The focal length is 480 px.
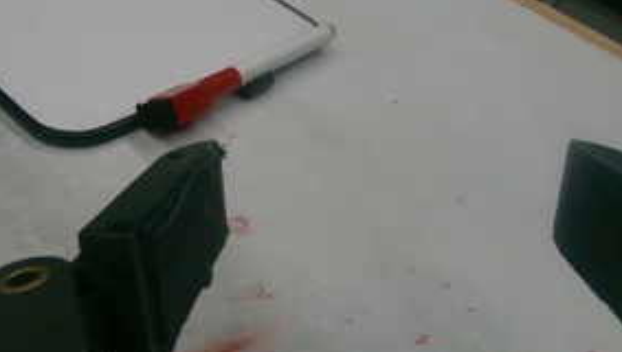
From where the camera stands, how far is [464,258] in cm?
19.0

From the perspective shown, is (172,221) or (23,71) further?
(23,71)

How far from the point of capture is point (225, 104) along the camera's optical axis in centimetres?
21.9

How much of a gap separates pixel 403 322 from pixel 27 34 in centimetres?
19.9

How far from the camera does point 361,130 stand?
0.229 m

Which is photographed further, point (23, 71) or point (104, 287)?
point (23, 71)

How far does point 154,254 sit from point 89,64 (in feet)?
0.558

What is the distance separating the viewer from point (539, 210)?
0.726 feet

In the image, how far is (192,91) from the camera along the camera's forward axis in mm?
197

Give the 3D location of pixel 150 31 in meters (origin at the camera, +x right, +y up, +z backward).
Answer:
(-0.079, 0.071, -0.240)

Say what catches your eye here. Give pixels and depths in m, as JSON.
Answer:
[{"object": "board", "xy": [20, 14], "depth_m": 0.225}, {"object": "marker", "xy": [234, 82], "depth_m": 0.214}]

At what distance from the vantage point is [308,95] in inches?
9.37

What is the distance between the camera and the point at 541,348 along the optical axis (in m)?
0.170

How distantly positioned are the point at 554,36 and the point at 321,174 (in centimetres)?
28.4

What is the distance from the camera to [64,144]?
0.599 feet

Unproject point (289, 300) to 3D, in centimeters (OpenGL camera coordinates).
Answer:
(-0.7, -4.1, -16.0)

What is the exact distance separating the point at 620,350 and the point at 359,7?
0.809ft

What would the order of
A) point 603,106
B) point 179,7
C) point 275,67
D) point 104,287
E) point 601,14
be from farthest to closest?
point 601,14
point 603,106
point 179,7
point 275,67
point 104,287
